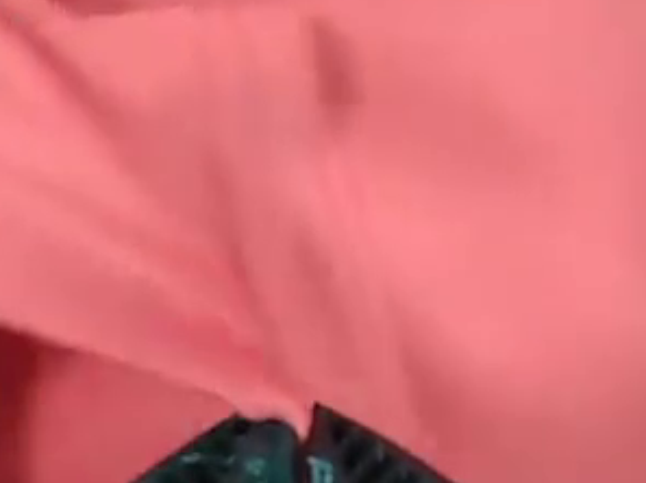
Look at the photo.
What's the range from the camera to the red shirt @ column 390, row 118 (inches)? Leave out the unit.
6.1
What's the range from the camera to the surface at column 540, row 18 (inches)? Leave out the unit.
5.9
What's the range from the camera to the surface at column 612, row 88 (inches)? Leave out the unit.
6.0
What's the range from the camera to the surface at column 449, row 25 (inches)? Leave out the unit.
5.9
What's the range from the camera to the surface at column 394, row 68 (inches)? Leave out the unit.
6.0
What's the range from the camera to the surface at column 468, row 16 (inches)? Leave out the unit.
5.9
